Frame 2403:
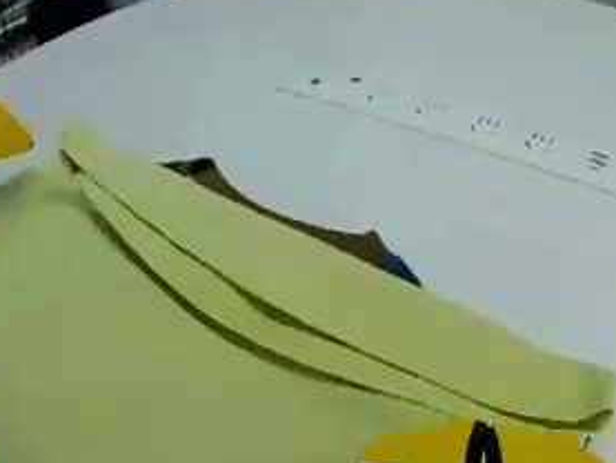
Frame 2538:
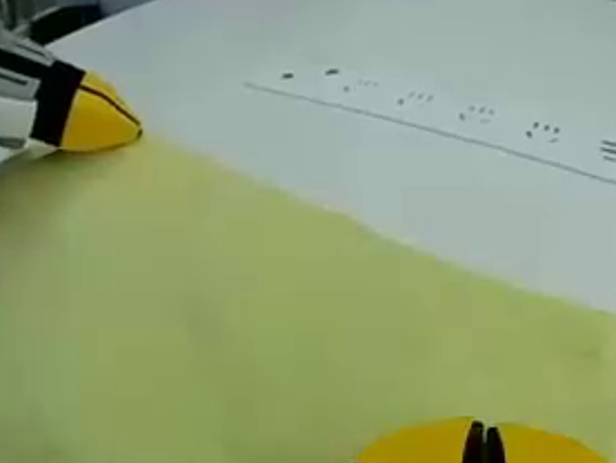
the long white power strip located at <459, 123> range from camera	25.5 cm
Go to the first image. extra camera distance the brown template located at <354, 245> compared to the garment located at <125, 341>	3.2 cm
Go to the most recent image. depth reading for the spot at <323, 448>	11.6 cm
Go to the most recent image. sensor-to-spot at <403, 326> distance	14.5 cm
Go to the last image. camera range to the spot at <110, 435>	12.4 cm
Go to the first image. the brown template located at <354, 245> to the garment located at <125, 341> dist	11.4 cm
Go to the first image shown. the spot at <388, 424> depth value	14.8 cm
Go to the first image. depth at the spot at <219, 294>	20.0 cm
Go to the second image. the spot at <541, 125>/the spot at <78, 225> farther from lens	the spot at <541, 125>
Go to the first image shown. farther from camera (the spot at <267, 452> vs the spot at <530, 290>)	the spot at <530, 290>
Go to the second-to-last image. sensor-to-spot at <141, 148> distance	31.5 cm
